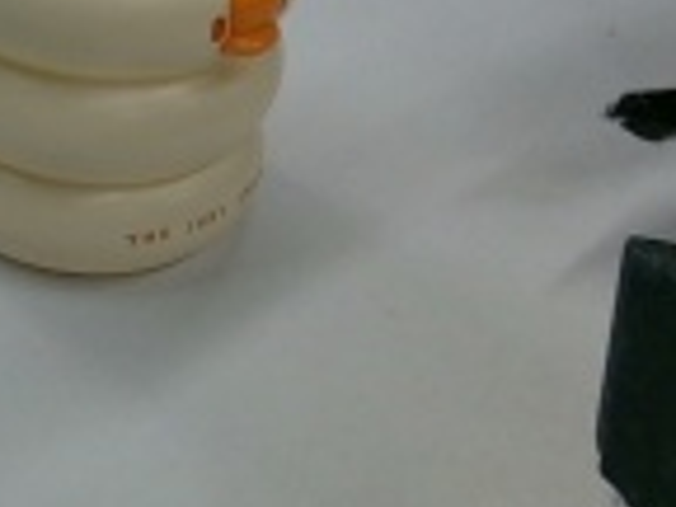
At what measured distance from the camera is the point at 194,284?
284mm

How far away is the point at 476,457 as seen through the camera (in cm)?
26.2

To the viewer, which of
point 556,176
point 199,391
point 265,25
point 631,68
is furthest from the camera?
point 631,68

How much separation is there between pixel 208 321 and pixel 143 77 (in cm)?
7.4

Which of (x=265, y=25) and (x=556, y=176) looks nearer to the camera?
(x=265, y=25)

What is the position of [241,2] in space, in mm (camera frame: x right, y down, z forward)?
(-22, -57, 228)

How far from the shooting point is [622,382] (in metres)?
0.101

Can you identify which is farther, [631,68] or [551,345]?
[631,68]

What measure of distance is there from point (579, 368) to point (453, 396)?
0.133 feet

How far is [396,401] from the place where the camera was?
27.0 cm

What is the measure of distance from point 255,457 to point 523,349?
0.288 feet

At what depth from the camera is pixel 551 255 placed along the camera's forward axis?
329mm

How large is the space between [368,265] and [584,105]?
137mm

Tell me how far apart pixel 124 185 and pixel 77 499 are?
0.257 ft

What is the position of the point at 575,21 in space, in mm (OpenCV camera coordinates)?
(96, -98, 449)

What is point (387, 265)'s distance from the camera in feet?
1.013

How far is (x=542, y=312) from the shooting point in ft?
1.012

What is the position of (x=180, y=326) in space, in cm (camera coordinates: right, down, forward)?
(-4.3, 1.9, 27.1)

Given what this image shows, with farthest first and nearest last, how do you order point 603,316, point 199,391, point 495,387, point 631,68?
point 631,68, point 603,316, point 495,387, point 199,391

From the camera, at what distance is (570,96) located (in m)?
0.402

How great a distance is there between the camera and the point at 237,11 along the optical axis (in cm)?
22.8

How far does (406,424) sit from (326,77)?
0.159 meters
